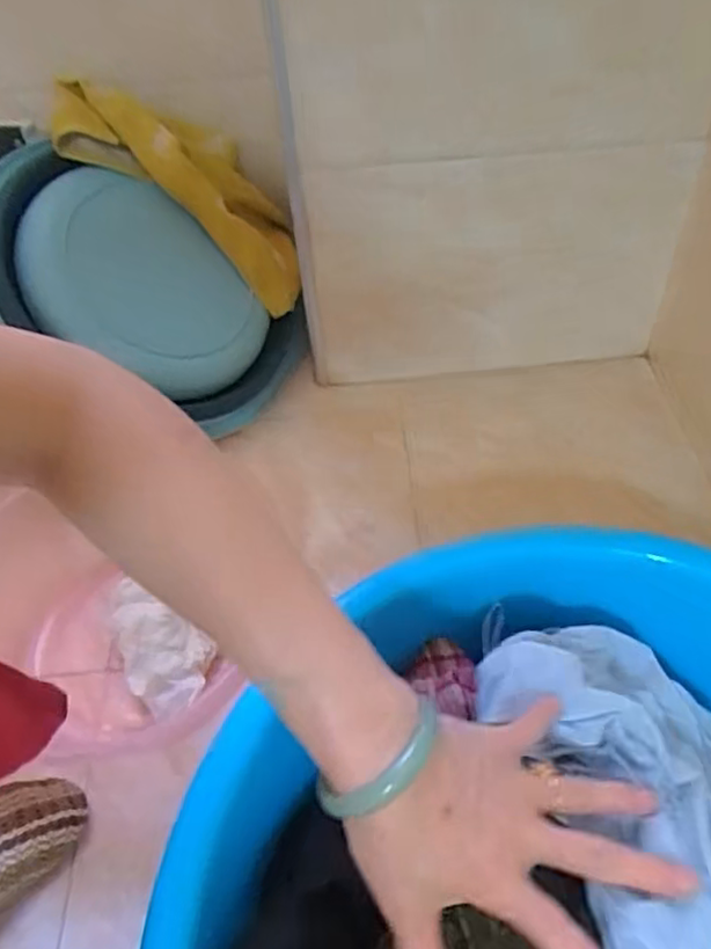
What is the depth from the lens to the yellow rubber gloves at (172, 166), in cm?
82.4
